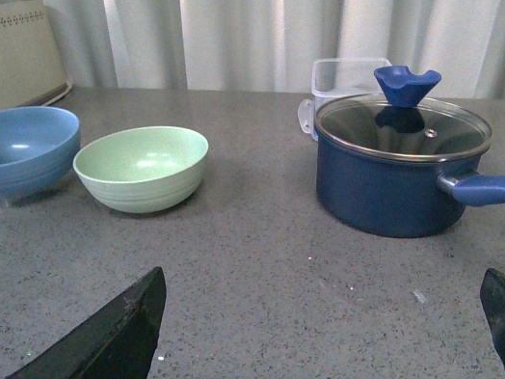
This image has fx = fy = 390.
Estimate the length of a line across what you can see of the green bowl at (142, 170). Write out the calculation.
Real span: about 12.4 cm
Edge pixels: (75, 169), (204, 169)
Span in pixels = 204 - 75 = 129 px
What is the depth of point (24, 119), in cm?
46.4
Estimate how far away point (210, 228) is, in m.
0.377
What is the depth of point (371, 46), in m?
0.700
